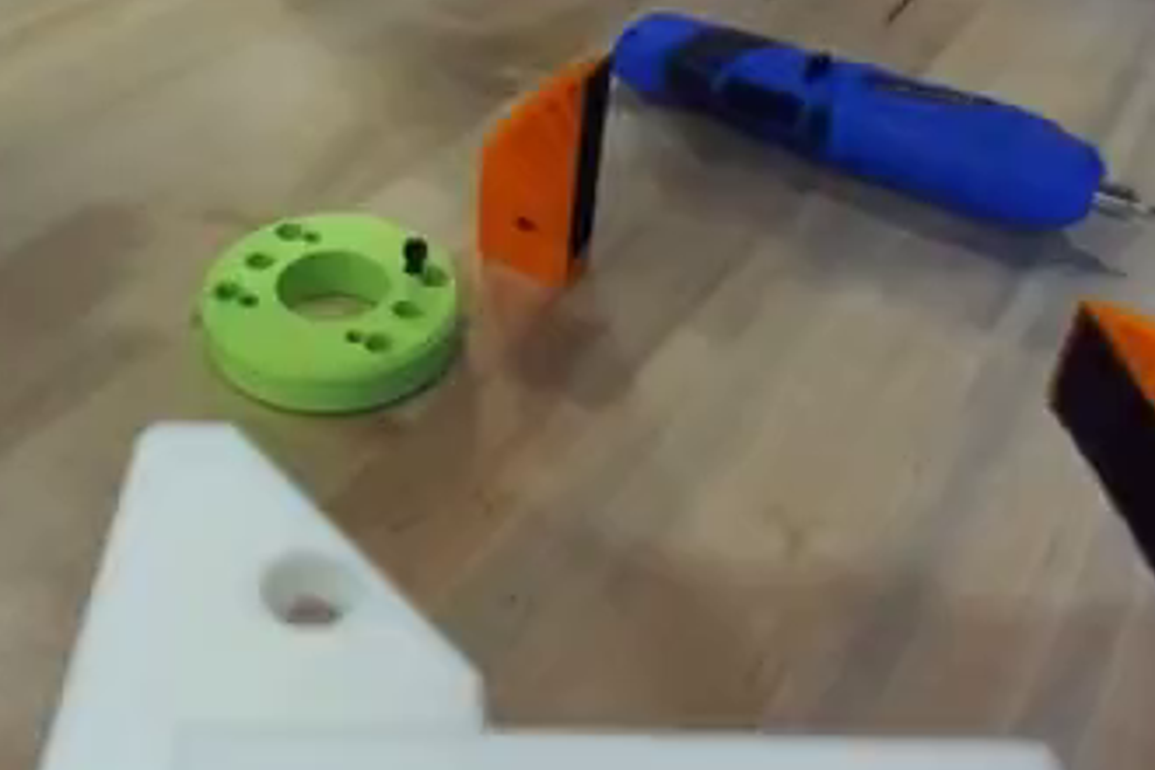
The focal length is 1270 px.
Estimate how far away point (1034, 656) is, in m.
0.347
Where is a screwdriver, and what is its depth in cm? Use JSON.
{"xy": [953, 148], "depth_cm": 49.1}
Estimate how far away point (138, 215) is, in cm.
49.2
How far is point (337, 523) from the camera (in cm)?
37.3
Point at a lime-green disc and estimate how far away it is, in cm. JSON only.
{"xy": [330, 292], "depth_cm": 45.2}
